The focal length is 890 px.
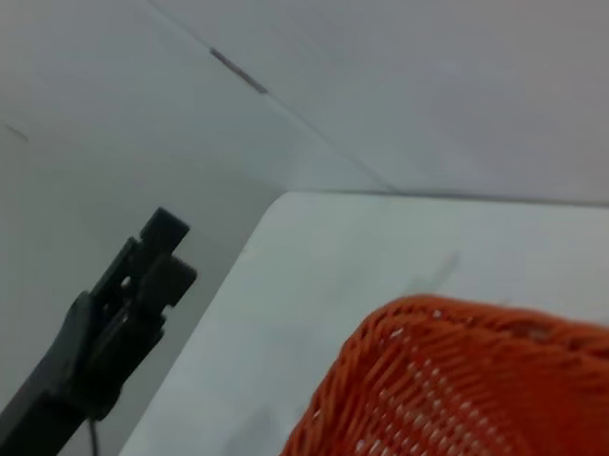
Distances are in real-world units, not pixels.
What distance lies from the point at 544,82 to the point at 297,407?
0.907 ft

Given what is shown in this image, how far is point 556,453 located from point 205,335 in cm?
41.6

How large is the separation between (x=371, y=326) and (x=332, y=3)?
143 mm

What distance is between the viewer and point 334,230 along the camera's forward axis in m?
0.653

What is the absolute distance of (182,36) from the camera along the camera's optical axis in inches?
20.95

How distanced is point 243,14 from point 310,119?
10.8cm

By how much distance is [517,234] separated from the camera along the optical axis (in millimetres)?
489

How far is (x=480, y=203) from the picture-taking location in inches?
20.91

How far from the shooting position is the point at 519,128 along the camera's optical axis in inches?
16.51

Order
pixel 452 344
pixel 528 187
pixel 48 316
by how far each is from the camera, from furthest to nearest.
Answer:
pixel 48 316 → pixel 528 187 → pixel 452 344

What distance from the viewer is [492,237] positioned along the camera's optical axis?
19.88 inches

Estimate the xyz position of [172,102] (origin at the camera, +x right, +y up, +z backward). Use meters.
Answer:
(-0.098, 0.093, -0.660)

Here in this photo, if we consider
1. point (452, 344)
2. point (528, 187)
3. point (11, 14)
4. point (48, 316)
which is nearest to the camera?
point (452, 344)

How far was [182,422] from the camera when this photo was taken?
670mm

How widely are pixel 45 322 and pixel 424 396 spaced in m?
0.611

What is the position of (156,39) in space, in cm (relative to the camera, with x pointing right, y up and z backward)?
(-9.3, 11.8, -55.8)

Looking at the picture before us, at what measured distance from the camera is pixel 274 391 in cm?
59.3

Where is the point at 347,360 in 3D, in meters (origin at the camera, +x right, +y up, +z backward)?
(0.018, -0.055, -0.374)

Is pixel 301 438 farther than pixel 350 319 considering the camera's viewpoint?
No

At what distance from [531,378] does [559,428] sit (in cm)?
2.5

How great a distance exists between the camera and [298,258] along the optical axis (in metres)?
0.672

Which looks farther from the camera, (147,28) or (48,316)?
(48,316)

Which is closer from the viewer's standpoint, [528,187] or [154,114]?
[528,187]
